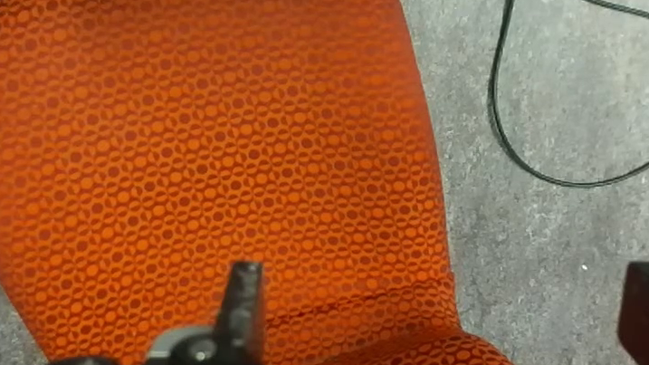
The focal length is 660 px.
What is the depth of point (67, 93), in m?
0.668
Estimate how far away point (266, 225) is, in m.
0.747
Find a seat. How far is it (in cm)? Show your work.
Position in the image: (182, 112)
Opposite edges: (16, 309), (435, 148)
Span in the image = √((435 − 16)² + (309 − 148)²) = 449 px
Real span ≈ 49.2 cm
Distance = focal length × real span ÷ span in the image = 660 × 49.2 ÷ 449 = 72.3 cm
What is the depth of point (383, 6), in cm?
72.6
